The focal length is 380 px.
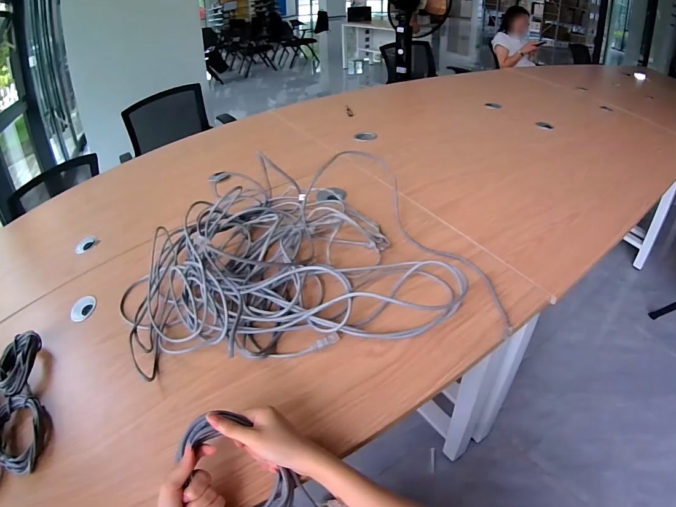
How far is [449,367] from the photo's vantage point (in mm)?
460

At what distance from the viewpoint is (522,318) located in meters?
0.510

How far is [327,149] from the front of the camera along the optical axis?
1039 millimetres

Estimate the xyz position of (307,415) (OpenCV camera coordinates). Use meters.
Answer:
(-0.043, 0.191, 0.425)

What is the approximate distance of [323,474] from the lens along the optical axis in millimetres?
331

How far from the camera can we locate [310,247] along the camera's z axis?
0.651 meters

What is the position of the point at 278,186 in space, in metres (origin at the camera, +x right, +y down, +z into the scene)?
(-0.132, -0.143, 0.809)

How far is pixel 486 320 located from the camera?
504 millimetres

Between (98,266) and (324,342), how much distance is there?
1.802 feet

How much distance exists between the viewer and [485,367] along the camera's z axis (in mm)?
711

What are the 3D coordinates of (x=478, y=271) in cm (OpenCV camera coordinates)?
(22.6, 3.0, 58.2)

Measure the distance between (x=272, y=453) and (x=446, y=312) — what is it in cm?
31.3

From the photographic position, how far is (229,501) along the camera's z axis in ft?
1.138

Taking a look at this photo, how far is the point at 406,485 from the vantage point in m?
0.913
